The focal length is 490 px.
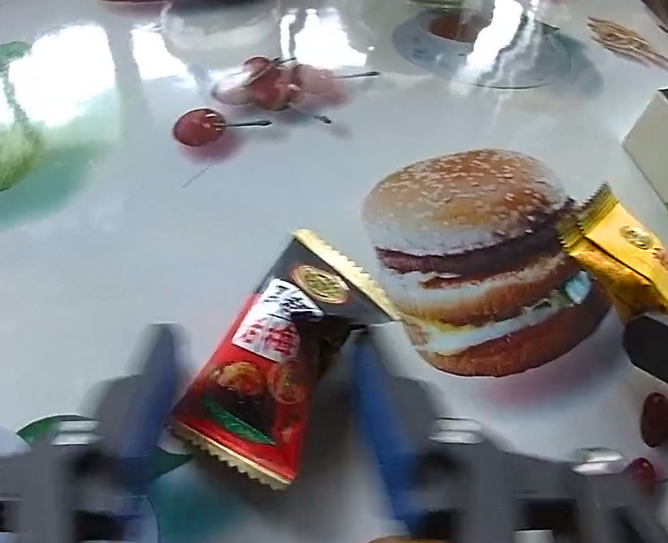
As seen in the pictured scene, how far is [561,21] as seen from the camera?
0.25 metres

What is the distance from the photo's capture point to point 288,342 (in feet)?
0.35

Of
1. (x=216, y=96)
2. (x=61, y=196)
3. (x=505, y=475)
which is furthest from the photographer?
(x=216, y=96)

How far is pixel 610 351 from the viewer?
0.15m

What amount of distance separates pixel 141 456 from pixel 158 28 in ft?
0.60

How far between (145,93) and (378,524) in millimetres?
164

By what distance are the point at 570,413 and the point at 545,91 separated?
15.1cm

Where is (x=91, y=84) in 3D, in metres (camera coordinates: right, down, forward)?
(-0.094, -0.072, 0.164)

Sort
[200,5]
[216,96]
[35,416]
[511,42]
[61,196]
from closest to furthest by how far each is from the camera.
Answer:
[35,416] → [61,196] → [216,96] → [200,5] → [511,42]

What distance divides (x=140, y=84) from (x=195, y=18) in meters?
0.05

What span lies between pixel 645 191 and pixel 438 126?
4.20 inches

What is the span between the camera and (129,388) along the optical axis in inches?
3.45

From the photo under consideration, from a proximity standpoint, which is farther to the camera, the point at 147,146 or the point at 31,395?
the point at 147,146

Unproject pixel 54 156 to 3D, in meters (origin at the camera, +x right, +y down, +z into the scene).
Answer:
(-0.096, -0.039, 0.146)

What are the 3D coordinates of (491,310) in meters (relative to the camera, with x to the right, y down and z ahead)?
(0.050, 0.013, 0.149)

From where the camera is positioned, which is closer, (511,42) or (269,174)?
(269,174)

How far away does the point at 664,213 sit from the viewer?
7.39 inches

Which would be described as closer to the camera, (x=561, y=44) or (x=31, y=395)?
(x=31, y=395)

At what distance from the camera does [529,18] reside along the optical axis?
0.802ft

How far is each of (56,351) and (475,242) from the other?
0.13 metres

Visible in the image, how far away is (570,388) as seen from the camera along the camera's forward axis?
5.55 inches

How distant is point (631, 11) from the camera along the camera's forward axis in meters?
0.29

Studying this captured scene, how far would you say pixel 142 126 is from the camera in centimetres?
15.8
